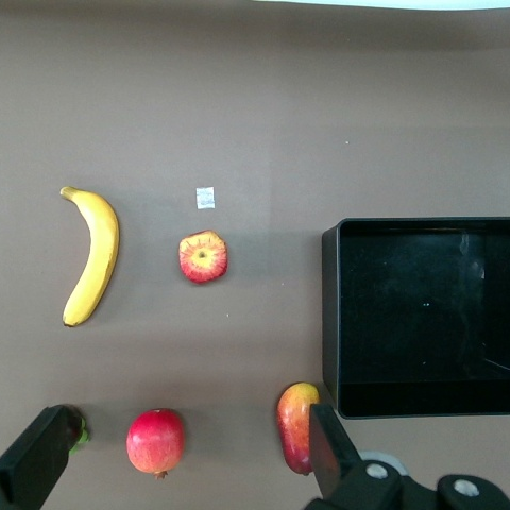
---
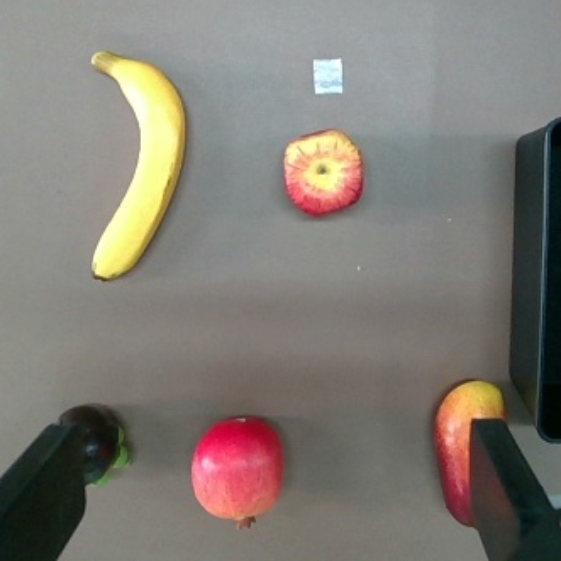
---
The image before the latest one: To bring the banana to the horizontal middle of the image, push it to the right.
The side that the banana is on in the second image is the left.
